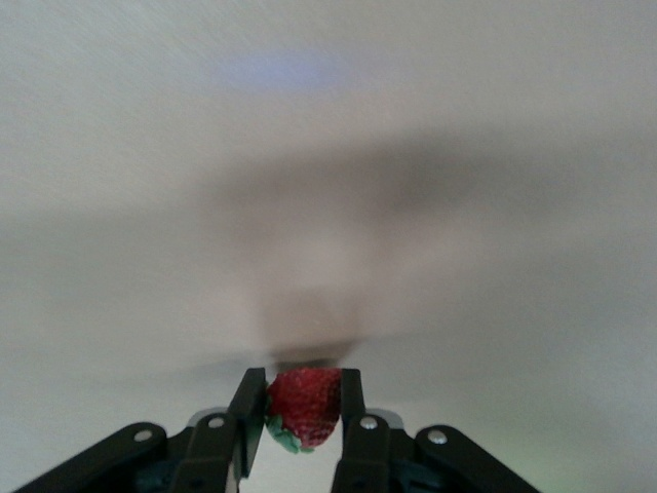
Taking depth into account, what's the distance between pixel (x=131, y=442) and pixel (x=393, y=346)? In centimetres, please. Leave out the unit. 9.9
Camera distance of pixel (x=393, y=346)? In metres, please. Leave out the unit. 0.163
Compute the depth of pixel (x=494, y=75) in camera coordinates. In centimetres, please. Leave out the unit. 12.5
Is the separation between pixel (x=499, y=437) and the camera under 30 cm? yes
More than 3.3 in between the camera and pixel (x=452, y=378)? yes
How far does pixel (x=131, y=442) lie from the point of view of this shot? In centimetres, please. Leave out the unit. 10.6
